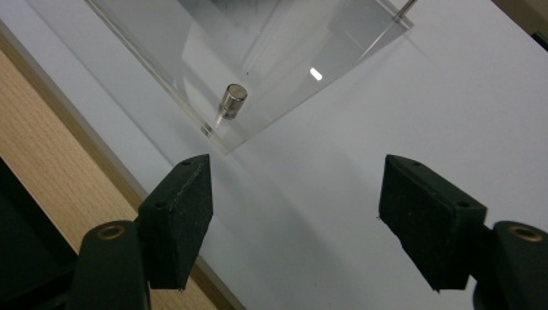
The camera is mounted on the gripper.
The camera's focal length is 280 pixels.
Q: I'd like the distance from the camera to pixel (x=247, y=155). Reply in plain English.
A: Around 5.5 in.
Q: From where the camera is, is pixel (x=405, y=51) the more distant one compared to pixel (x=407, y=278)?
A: Yes.
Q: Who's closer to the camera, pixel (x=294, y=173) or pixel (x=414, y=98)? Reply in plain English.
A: That's pixel (x=294, y=173).
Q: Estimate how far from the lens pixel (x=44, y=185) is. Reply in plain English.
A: I'd say 4.6 in.
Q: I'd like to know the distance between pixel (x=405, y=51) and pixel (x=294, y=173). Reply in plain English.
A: Somewhere around 6.6 in.
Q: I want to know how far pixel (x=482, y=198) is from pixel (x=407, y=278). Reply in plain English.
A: ~3.5 in
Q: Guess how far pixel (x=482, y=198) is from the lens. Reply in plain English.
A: It's roughly 7.3 in from the lens.
